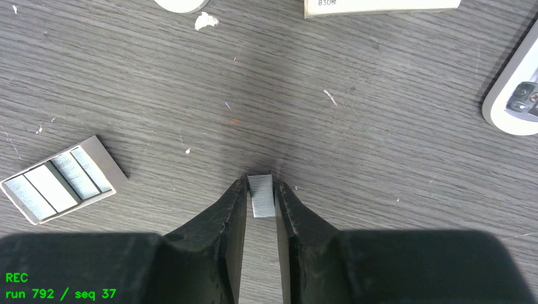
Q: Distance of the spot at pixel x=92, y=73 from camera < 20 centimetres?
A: Yes.
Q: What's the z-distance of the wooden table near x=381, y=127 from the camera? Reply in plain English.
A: 13.3 centimetres.
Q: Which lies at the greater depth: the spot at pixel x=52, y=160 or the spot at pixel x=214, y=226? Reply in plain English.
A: The spot at pixel x=52, y=160 sits farther back.
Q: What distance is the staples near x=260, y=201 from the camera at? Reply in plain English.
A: About 15.0 centimetres from the camera.
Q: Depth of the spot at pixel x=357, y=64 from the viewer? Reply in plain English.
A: It's about 12.2 centimetres away.
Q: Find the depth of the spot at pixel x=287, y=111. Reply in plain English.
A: 13.2 centimetres from the camera.
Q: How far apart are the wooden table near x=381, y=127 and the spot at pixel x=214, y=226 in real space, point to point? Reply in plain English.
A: Close to 9.4 centimetres.
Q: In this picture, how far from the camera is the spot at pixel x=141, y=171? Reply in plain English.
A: Estimated at 14.9 centimetres.
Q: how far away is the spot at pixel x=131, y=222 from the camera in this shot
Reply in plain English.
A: 16.4 centimetres or so.
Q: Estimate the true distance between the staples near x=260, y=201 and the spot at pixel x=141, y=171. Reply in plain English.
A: Around 6.7 centimetres.
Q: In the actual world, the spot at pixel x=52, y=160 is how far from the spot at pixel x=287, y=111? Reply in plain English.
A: Around 12.2 centimetres, point to point.
